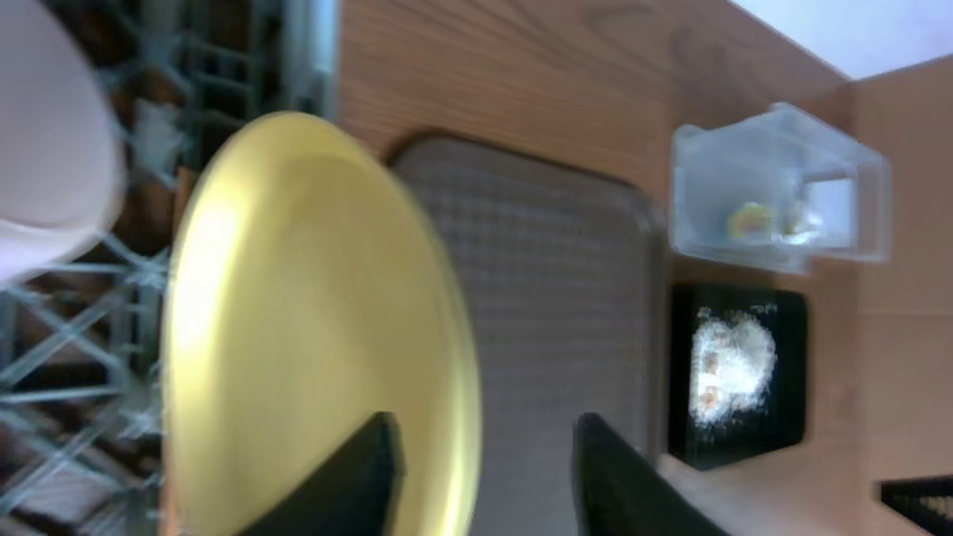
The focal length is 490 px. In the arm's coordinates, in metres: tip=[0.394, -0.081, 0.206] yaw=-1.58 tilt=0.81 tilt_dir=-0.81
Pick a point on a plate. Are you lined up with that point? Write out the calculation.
Plate: pixel (297, 311)
Spot straight below the gripper: (287, 366)
Gap right in the picture ≈ 0.003 m
Gap up in the picture ≈ 0.022 m
Picture right, in the arm's axes = (cos(yaw), sin(yaw)) = (cos(-1.58), sin(-1.58)) = (-0.009, -1.000)
Picture up, in the arm's axes = (-sin(yaw), cos(yaw)) = (1.000, -0.009)
Move = gap right * picture right + gap up * picture up = 0.003 * (-0.009, -1.000) + 0.022 * (1.000, -0.009) = (0.022, -0.003) m
New position = tip + move = (0.394, -0.081) + (0.022, -0.003) = (0.416, -0.084) m
Distance to move = sqrt(0.022^2 + (-0.003)^2) = 0.022 m
Lined up (within 0.02 m)? 0.022 >= 0.02, so no
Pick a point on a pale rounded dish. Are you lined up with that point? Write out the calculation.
Pale rounded dish: pixel (46, 149)
Spot straight below the gripper: (287, 366)
Gap right in the picture ≈ -0.079 m
Gap up in the picture ≈ 0.074 m
Picture right, in the arm's axes = (cos(yaw), sin(yaw)) = (cos(-1.58), sin(-1.58)) = (-0.009, -1.000)
Picture up, in the arm's axes = (-sin(yaw), cos(yaw)) = (1.000, -0.009)
Move = gap right * picture right + gap up * picture up = -0.079 * (-0.009, -1.000) + 0.074 * (1.000, -0.009) = (0.075, 0.078) m
New position = tip + move = (0.394, -0.081) + (0.075, 0.078) = (0.469, -0.003) m
Distance to move = sqrt(0.075^2 + 0.078^2) = 0.108 m
Lined up (within 0.02 m)? 0.108 >= 0.02, so no
